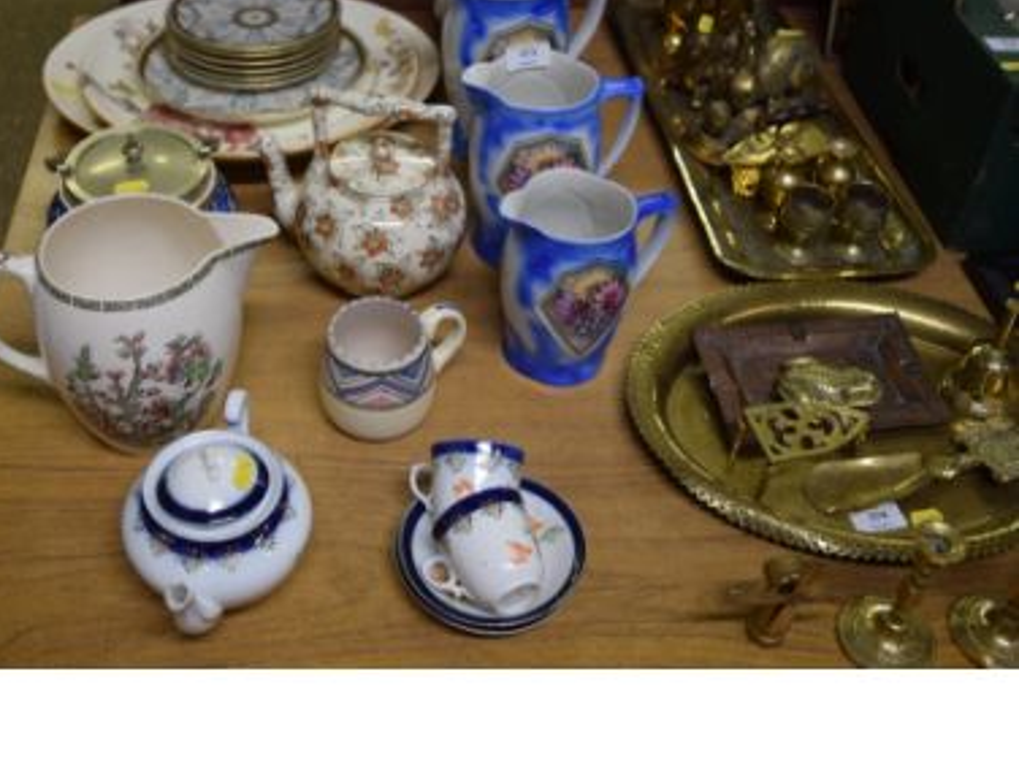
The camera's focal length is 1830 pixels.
Looking at the picture, what's the actual width of the floral teapot at (215, 521)?
[A] 2 cm
[B] 12 cm
[C] 4 cm
[D] 7 cm
B

In the actual world, the brass tray at (741, 212) is how far from the floral teapot at (215, 521)?
[A] 57 cm
[B] 100 cm
[C] 33 cm
A

Looking at this photo, what's the depth of the floral decorated jug at (131, 312)?
[A] 252 cm
[B] 126 cm
[C] 63 cm
[D] 31 cm
B

Which is nearest the camera out of the brass tray at (741, 212) and the floral teapot at (215, 521)?
[A] the floral teapot
[B] the brass tray
A

